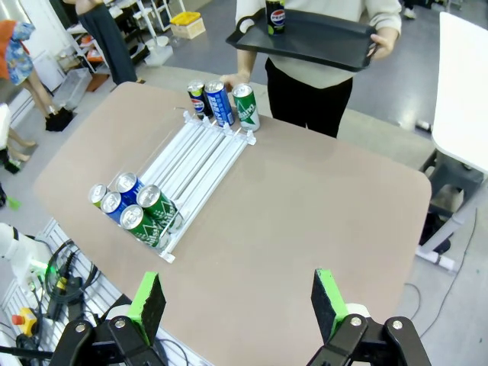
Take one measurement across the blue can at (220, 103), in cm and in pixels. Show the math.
True size: about 5.0 cm
Edge pixels: (210, 106), (229, 101)
Size in the image = sqrt((229 - 210)^2 + (106 - 101)^2) = 20 px
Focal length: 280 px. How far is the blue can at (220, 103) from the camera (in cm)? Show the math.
Depth = focal length * true size / size in the image = 280 * 5.0 / 20 = 70.0 cm
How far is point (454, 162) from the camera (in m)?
1.090
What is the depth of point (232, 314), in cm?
50.6
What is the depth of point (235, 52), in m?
2.545
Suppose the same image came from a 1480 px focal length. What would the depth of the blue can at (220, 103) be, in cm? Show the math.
Depth = focal length * true size / size in the image = 1480 * 5.0 / 20 = 370.0 cm
